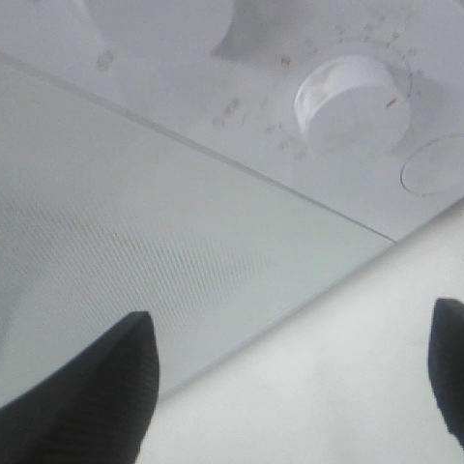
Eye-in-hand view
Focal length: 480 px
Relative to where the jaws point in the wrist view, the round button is 2.1 centimetres up.
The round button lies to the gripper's right.
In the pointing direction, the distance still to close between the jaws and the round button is 8.9 centimetres.
